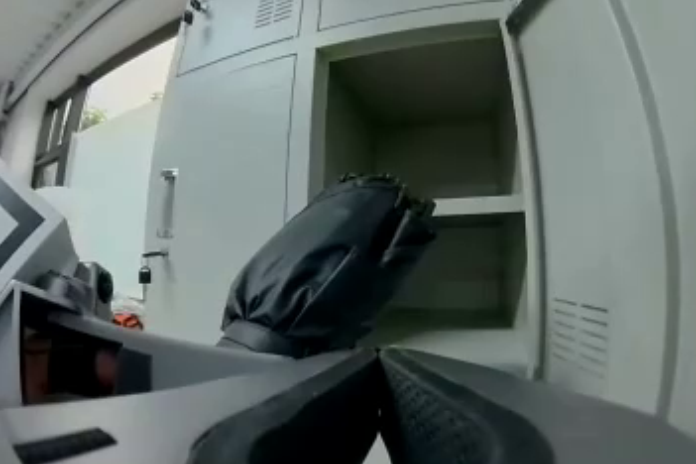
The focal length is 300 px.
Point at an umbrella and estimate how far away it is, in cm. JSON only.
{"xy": [328, 262], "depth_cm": 14.9}
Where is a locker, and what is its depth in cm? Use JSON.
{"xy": [427, 155], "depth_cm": 74.0}
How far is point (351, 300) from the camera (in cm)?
14.5
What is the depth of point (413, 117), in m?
0.690
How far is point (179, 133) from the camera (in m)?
0.434
